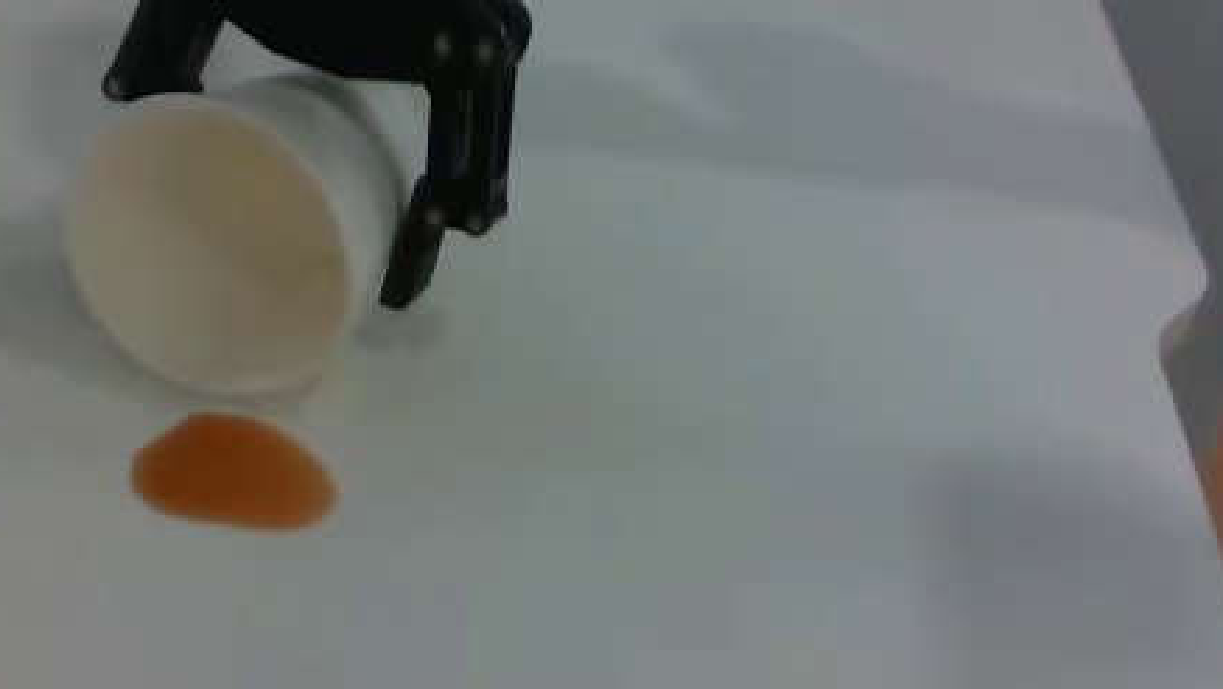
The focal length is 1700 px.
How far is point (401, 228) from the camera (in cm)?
41.9
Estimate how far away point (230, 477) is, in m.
0.376
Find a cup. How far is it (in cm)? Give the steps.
Location: (219, 247)
Endpoints: (71, 275), (401, 210)
Apparent size = √((401 - 71)² + (275 - 210)²) = 336 px
Physical size ≈ 8.0 cm
Depth = focal length × physical size / apparent size = 1700 × 8.0 / 336 = 40.5 cm
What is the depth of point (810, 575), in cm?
37.7
